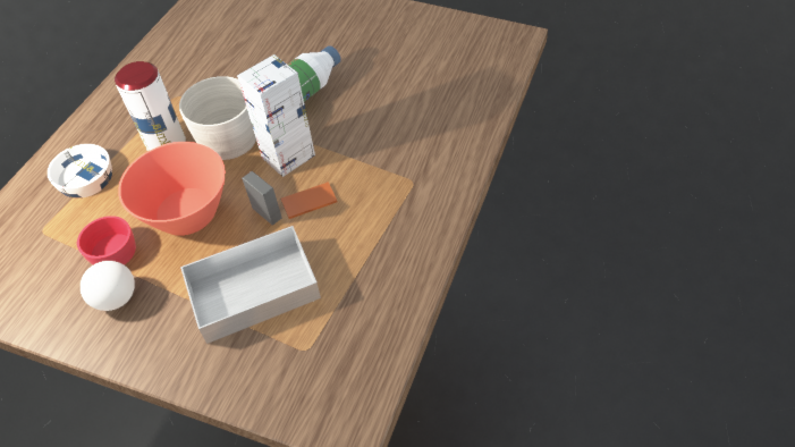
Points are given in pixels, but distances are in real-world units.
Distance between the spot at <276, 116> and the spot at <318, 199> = 4.8 inches
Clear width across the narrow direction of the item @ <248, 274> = 3.4 inches
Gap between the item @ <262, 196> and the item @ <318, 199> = 0.3 inches
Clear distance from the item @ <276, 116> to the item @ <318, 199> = 1.5 inches
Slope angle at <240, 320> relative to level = 90°
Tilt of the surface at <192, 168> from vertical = 23°
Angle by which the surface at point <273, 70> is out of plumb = 90°
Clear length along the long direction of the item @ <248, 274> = 5.2 inches
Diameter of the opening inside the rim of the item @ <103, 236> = 2.2 inches
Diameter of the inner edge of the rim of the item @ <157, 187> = 4.8 inches
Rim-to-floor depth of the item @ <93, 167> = 0.8 inches
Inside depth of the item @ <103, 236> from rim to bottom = 1.2 inches
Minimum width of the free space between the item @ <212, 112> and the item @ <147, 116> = 0.4 inches
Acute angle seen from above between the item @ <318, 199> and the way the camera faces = 72°
